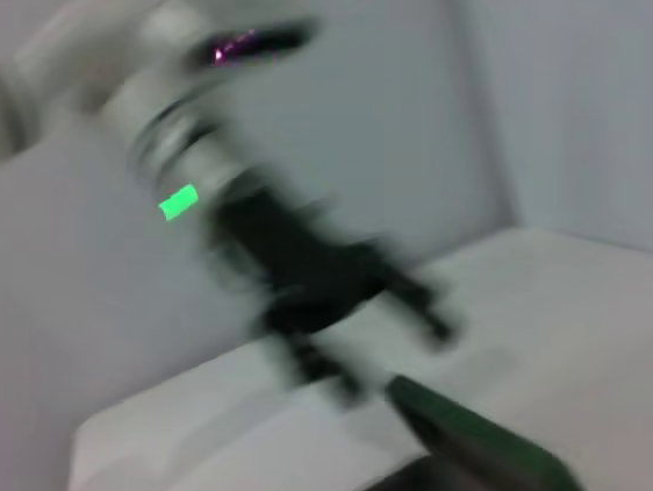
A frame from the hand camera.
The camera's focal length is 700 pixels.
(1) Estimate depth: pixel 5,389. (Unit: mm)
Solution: About 768 millimeters.
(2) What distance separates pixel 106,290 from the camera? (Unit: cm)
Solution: About 78.6 centimeters.
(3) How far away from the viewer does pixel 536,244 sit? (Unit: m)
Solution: About 0.846 meters.
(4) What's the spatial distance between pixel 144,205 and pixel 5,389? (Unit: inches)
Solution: About 9.8 inches.
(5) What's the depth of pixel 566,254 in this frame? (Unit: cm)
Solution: About 78.6 centimeters.
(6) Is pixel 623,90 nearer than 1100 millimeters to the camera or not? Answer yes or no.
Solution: Yes.
